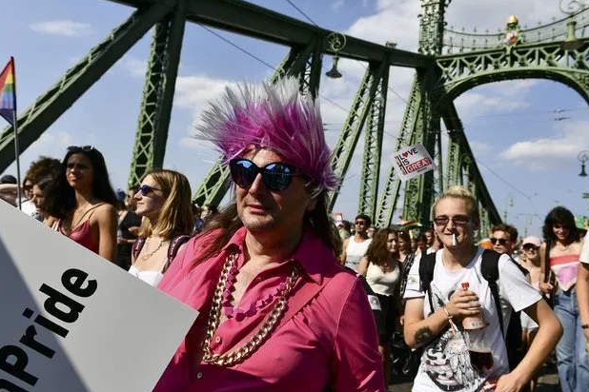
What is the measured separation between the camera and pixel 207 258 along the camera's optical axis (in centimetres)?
171

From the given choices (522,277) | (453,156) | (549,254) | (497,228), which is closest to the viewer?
(522,277)

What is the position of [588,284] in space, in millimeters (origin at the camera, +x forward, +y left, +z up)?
(3717, -1900, -570)

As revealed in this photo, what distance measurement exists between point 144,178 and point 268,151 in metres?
2.07

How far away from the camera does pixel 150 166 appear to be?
9688 millimetres

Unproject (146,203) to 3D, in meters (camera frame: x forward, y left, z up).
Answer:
(3.41, 0.88, -0.04)

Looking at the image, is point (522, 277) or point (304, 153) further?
point (522, 277)

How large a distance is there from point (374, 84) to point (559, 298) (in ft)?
46.7

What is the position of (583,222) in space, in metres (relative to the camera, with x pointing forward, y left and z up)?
(11.40, -5.73, -0.52)

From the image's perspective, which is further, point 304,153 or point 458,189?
point 458,189

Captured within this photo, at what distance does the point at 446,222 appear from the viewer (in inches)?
101

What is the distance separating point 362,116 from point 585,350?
13.7 meters

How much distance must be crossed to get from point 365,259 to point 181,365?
4.90 metres

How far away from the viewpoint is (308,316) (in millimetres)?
1492

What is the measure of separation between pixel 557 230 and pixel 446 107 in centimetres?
1904

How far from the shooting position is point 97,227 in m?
3.18

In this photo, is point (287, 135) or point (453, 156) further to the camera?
point (453, 156)

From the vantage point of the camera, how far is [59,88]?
869cm

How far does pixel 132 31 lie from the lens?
30.6 ft

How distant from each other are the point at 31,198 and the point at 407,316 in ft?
13.0

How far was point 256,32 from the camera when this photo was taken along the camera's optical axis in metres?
13.0

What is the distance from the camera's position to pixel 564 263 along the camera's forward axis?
513cm

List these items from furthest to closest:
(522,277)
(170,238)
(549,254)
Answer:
(549,254) → (170,238) → (522,277)
